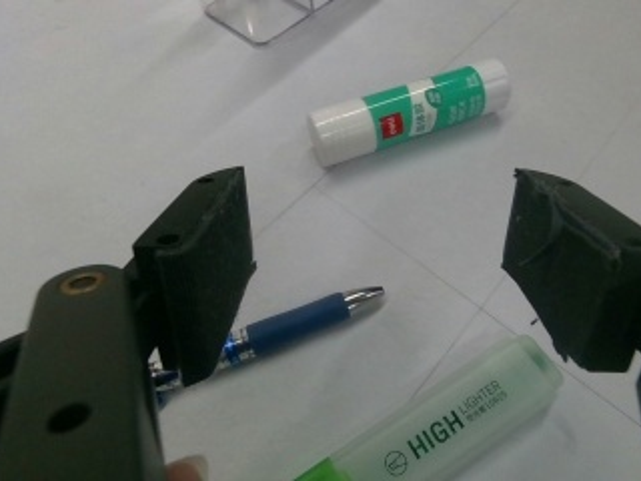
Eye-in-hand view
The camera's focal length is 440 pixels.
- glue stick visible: yes
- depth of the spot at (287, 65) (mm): 247
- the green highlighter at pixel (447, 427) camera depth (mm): 136
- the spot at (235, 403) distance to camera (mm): 160
